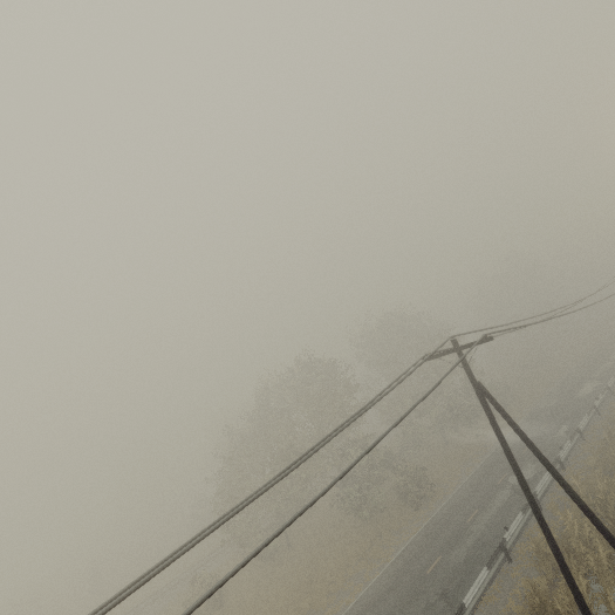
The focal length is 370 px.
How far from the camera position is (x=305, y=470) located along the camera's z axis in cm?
3238

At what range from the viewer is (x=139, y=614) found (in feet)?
113

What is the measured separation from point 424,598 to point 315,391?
1694 centimetres

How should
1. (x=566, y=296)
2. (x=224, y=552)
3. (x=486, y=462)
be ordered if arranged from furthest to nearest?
(x=566, y=296) > (x=224, y=552) > (x=486, y=462)

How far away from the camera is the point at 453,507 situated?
28356mm

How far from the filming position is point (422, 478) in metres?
31.6

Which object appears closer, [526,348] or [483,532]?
[483,532]

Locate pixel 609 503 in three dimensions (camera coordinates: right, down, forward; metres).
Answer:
(15.93, 10.28, 19.84)

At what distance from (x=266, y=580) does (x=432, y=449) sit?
74.7 ft

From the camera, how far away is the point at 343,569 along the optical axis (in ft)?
89.4

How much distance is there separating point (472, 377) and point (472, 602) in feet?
43.7

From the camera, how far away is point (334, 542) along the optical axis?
31.5 metres

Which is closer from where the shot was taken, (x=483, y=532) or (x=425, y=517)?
(x=483, y=532)

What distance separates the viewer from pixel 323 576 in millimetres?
27108

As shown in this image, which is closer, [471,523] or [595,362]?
[471,523]

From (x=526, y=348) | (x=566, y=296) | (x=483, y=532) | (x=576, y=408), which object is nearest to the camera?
(x=483, y=532)
